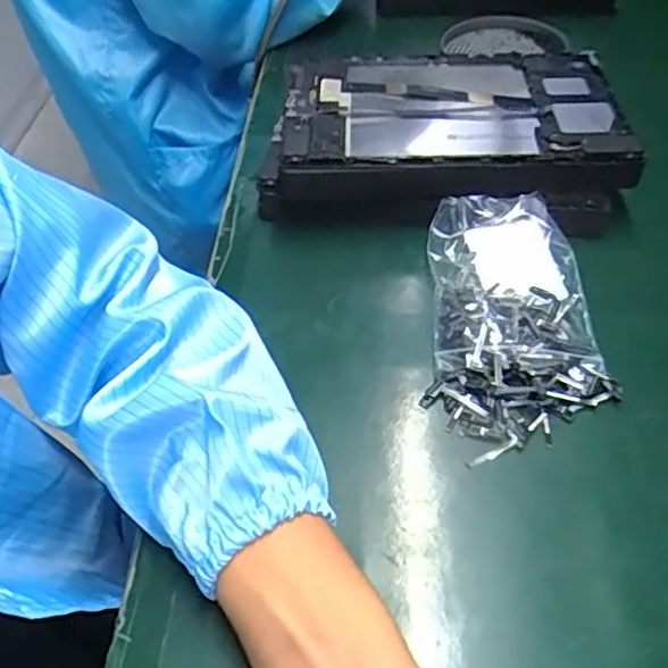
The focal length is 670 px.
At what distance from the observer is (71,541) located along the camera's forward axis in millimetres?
378

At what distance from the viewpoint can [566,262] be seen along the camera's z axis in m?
0.440

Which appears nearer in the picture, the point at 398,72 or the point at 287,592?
the point at 287,592

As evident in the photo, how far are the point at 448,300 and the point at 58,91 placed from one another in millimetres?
623

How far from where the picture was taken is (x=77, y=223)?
319 mm

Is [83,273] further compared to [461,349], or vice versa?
[461,349]

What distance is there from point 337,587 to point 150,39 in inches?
26.19

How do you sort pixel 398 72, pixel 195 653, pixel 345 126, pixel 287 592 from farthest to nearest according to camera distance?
pixel 398 72, pixel 345 126, pixel 195 653, pixel 287 592

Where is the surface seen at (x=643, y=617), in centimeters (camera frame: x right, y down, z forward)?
(13.9, 12.7, 30.1)

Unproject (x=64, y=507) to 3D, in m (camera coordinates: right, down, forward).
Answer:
(-0.147, 0.094, 0.367)

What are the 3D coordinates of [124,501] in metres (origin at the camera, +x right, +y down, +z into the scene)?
(-0.096, 0.076, 0.307)

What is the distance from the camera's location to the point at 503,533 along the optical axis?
1.071ft

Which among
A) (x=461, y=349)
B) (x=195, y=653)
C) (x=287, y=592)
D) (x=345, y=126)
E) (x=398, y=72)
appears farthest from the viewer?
(x=398, y=72)

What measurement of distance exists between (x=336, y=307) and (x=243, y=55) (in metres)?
0.364

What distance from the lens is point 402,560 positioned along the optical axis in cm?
32.1

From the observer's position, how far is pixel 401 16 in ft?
2.568

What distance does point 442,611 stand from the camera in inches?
12.03

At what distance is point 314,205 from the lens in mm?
474

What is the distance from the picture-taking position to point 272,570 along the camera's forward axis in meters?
0.268

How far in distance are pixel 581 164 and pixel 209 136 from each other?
0.457 m

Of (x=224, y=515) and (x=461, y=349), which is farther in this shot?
(x=461, y=349)

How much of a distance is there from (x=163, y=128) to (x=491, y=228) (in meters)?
0.467

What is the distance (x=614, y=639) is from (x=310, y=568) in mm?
142
